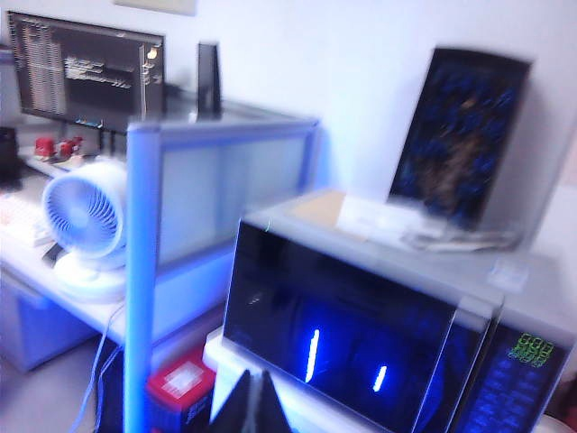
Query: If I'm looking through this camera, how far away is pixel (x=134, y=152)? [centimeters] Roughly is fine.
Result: 64 centimetres
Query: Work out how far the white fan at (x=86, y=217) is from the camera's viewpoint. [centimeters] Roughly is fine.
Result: 90 centimetres
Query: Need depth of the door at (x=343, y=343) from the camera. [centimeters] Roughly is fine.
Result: 59 centimetres
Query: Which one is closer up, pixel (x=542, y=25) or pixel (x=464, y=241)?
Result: Pixel (x=464, y=241)
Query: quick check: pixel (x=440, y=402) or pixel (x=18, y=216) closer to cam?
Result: Pixel (x=440, y=402)
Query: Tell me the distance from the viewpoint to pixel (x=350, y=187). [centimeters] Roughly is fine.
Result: 122 centimetres
